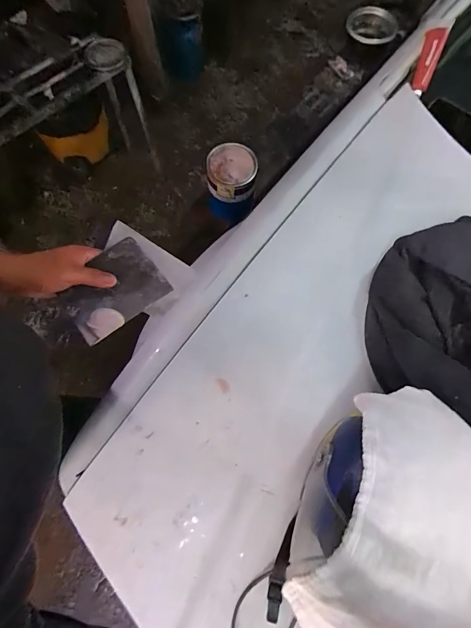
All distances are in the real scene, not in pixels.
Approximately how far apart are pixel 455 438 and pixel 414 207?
0.517 m

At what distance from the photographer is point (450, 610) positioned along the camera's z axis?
33.8 cm

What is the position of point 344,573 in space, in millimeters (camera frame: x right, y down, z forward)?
(121, 288, 375)

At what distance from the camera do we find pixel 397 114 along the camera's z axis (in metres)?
0.841

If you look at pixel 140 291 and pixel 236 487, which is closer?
pixel 140 291

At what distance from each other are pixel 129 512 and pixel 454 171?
980 millimetres

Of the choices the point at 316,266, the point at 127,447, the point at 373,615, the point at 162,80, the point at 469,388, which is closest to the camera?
the point at 373,615

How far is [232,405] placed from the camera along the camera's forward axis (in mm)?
672

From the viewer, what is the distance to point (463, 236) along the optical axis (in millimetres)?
659

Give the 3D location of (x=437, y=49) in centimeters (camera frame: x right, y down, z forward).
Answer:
(49.8, -65.3, 83.7)

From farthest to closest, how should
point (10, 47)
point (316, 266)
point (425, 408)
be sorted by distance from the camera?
point (10, 47)
point (316, 266)
point (425, 408)

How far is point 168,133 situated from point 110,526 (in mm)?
2069

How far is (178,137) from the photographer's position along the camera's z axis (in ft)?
6.744

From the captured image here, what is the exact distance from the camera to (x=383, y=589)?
1.141ft

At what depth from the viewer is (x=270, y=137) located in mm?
1636

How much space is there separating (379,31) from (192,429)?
196.4cm

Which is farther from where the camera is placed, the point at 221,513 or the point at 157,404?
the point at 157,404

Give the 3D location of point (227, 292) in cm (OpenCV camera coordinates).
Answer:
(-1.7, -4.6, 74.1)

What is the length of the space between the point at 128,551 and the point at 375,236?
802 mm

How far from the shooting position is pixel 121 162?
72.06 inches

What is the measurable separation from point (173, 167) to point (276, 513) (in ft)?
5.799

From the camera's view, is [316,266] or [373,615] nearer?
[373,615]

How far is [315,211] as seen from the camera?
2.569 ft
